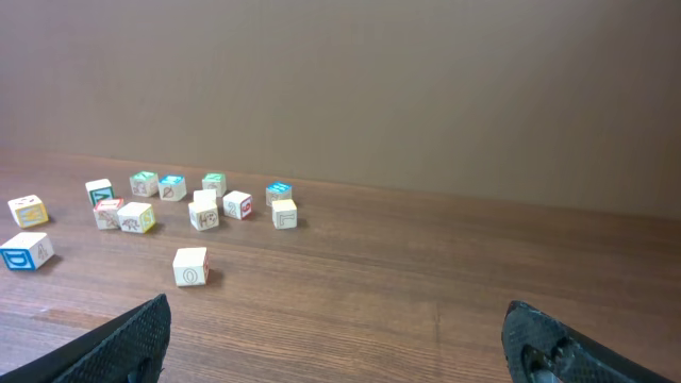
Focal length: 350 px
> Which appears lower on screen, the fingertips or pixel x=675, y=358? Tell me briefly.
Pixel x=675, y=358 is lower in the shot.
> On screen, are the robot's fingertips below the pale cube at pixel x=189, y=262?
Yes.
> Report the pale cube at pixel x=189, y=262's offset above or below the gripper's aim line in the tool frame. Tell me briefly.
You'd move 0.147 metres down.
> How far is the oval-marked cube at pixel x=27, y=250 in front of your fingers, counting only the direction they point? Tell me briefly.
Estimated 0.235 metres.
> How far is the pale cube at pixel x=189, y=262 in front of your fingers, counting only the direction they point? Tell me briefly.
Estimated 0.224 metres.
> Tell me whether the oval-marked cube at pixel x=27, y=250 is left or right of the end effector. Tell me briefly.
Left, I think.
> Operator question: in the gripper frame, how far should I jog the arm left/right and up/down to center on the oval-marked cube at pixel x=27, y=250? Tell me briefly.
Move 0.337 metres to the left and 0.142 metres down.
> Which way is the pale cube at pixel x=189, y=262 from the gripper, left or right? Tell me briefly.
The pale cube at pixel x=189, y=262? left.
